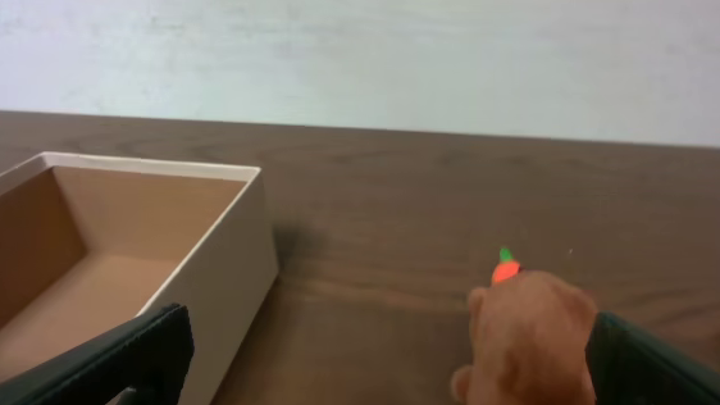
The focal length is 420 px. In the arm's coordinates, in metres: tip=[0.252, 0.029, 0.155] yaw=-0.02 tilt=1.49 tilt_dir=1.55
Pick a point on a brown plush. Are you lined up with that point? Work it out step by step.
Brown plush: pixel (524, 383)
Where the gripper would land if lowered straight down: below the image
Offset right in the image ≈ 0.062 m
Offset up in the image ≈ 0.061 m
Image right, in the arm's axes = (cos(yaw), sin(yaw)) = (cos(-0.02), sin(-0.02)) = (1.000, -0.020)
Image up, in the arm's axes = (-sin(yaw), cos(yaw)) = (0.020, 1.000)
Move = offset right × image right + offset up × image up = 0.062 × (1.000, -0.020) + 0.061 × (0.020, 1.000) = (0.063, 0.060) m
New position = tip + move = (0.252, 0.029) + (0.063, 0.060) = (0.315, 0.089) m
Length of the move = √(0.063² + 0.060²) = 0.087 m
Lined up (within 0.02 m)? 0.087 ≥ 0.02, so no
